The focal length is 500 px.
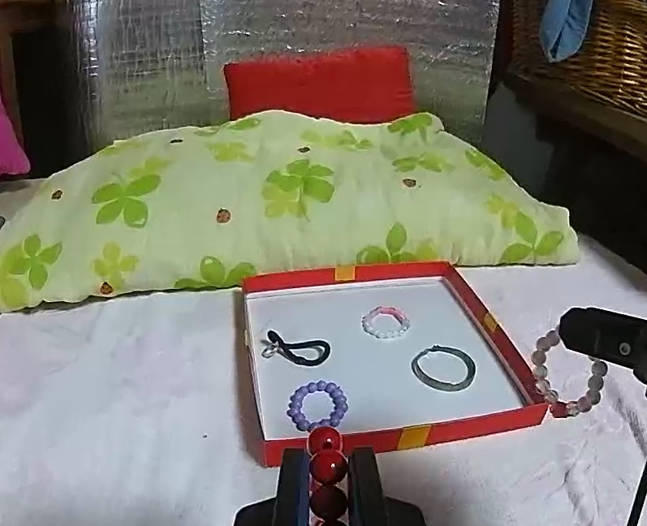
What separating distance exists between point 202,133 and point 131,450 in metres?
0.538

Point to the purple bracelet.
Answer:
[319,403]

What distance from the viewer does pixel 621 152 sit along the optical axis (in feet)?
3.763

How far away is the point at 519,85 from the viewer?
3.555 ft

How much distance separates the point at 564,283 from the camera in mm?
684

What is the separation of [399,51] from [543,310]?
748 mm

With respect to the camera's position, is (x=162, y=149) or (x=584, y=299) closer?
(x=584, y=299)

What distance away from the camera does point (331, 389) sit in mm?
455

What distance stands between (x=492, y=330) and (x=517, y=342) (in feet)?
0.144

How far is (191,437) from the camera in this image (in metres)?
0.408

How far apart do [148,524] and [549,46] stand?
2.876ft

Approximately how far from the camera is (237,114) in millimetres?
1089

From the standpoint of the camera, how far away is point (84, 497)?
339 mm

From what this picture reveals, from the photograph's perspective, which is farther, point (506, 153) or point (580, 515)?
point (506, 153)

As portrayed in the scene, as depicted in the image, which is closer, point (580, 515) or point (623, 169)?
point (580, 515)

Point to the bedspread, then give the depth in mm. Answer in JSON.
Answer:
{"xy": [62, 427], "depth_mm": 403}

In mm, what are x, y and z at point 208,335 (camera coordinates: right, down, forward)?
(-129, 80, 542)

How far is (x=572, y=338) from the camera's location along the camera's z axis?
199 mm

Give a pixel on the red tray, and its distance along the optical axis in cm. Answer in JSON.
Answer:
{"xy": [492, 419], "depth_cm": 40.4}

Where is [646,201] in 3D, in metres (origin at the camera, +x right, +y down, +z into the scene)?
(0.783, -0.177, 1.028)
